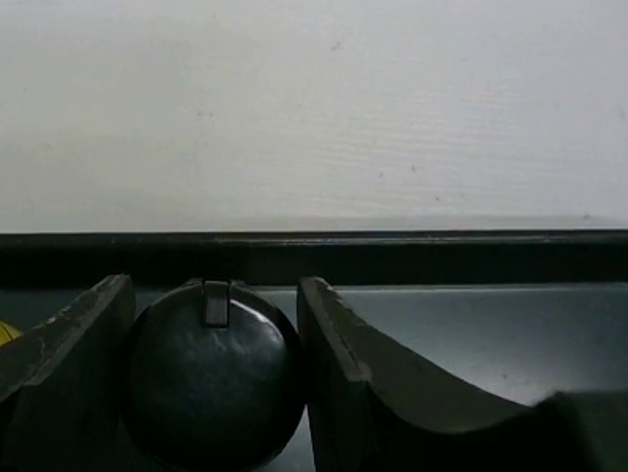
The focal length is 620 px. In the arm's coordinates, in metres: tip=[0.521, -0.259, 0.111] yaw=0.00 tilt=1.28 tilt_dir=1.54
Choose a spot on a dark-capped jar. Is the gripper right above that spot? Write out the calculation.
Dark-capped jar: at (215, 381)
Going straight down, the gripper lands at: (213, 292)
Gap right in the image ≈ -0.001 m
Gap up in the image ≈ -0.024 m
Image right, in the arm's axes = (cos(yaw), sin(yaw)) = (cos(0.00), sin(0.00)) = (1.000, 0.000)
Image up, in the arm's axes = (-sin(yaw), cos(yaw)) = (0.000, 1.000)
Move = gap right × image right + gap up × image up = -0.001 × (1.000, 0.000) + (-0.024) × (0.000, 1.000) = (-0.001, -0.024) m
New position = tip + move = (0.521, -0.259) + (-0.001, -0.024) = (0.520, -0.283) m
Length of the move = √((-0.001)² + (-0.024)²) = 0.024 m
Lined up (within 0.02 m)? 0.024 ≥ 0.02, so no
